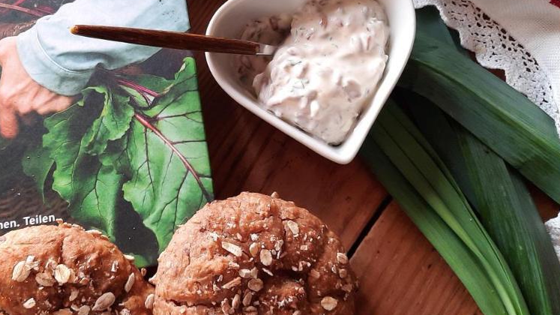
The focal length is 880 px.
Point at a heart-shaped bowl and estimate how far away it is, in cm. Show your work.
Position in the image: (297, 0)
Edges: (211, 68), (414, 18)
Size in pixels = √((414 − 211)² + (68 − 18)²) = 209 px
Actual size ≈ 9.7 cm
Depth = focal length × actual size / size in pixels = 880 × 9.7 / 209 = 40.8 cm
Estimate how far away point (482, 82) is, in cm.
42.4
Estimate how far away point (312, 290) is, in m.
0.385
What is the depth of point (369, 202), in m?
0.438
